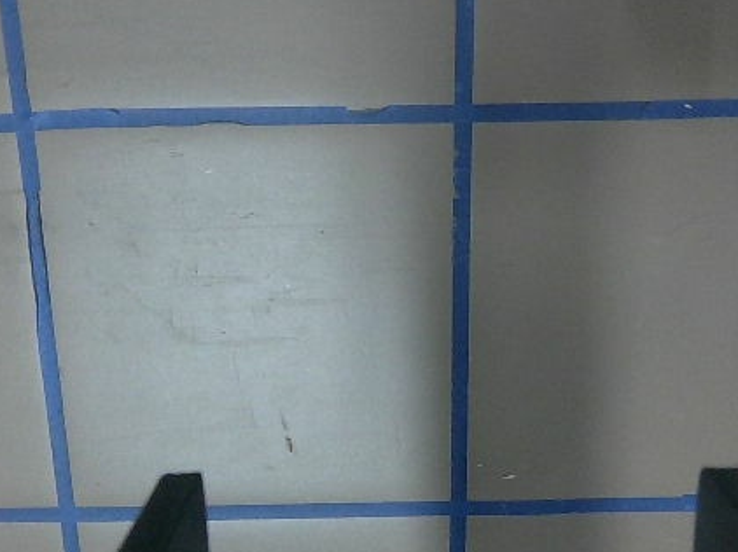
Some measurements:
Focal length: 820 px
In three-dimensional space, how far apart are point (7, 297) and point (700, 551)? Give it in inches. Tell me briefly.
Around 16.9 inches.
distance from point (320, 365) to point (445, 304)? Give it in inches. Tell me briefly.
Close to 3.2 inches.
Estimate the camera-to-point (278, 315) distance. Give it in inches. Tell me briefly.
The depth is 18.7 inches.
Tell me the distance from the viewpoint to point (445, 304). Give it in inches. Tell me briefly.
Close to 18.5 inches.
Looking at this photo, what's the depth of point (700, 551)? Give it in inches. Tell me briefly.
Maybe 5.5 inches.
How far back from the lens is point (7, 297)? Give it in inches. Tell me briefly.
18.7 inches.
